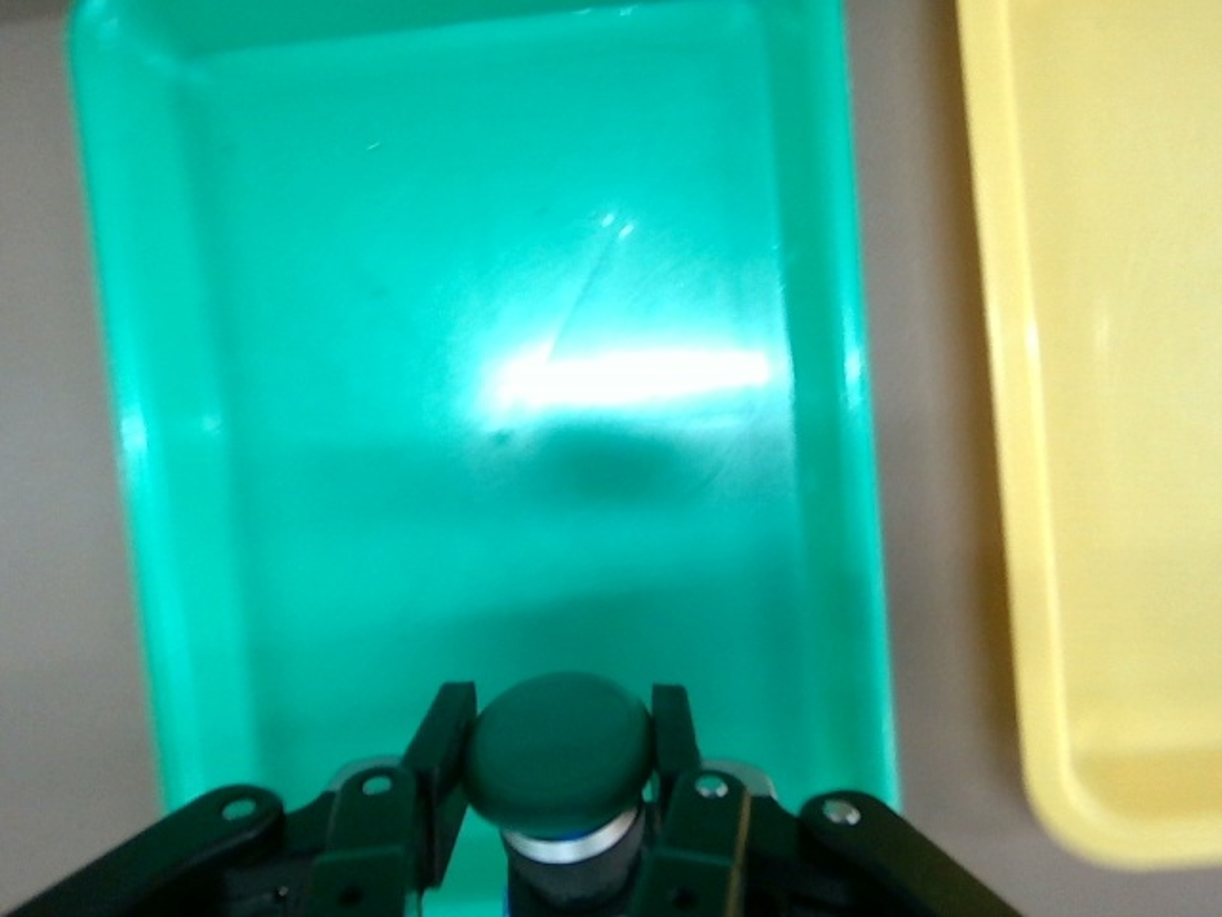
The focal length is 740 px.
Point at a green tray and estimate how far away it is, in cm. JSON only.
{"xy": [482, 287], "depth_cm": 26.3}
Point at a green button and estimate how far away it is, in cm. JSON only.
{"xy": [558, 749], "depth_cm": 13.4}
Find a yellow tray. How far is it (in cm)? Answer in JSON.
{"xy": [1093, 94], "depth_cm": 25.3}
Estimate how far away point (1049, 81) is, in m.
0.253
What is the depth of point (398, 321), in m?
0.265
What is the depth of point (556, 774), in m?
0.129
